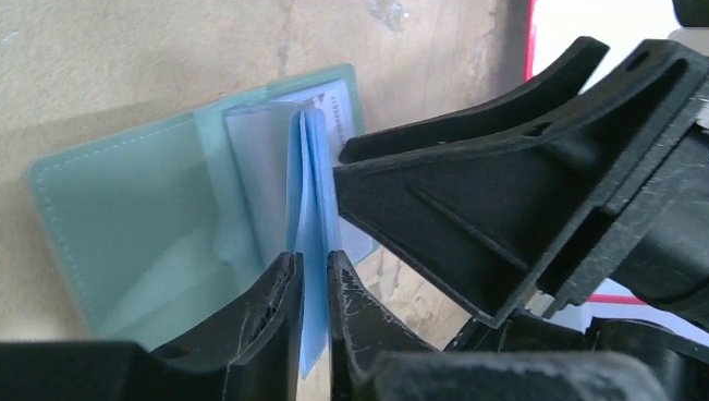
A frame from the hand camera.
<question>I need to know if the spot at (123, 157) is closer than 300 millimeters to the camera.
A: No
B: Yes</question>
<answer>B</answer>
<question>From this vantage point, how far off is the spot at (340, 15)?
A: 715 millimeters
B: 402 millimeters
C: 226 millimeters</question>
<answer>C</answer>
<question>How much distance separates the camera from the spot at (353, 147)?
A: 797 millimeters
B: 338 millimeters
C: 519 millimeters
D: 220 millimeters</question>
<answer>D</answer>
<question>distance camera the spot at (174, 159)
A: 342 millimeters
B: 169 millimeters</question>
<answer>B</answer>
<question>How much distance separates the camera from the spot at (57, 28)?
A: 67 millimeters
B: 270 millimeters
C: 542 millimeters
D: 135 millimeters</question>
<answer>D</answer>
